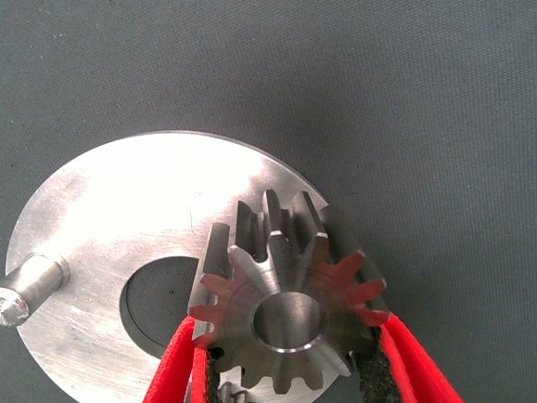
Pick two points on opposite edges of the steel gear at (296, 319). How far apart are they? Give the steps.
Physical span ~ 4.8 cm
Edge pixels: (218, 223), (341, 374)
Span in the image = sqrt((341 - 218)**2 + (374 - 223)**2) = 195 px
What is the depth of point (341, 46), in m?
0.111
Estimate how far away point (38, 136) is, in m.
0.123
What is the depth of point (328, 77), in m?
0.114
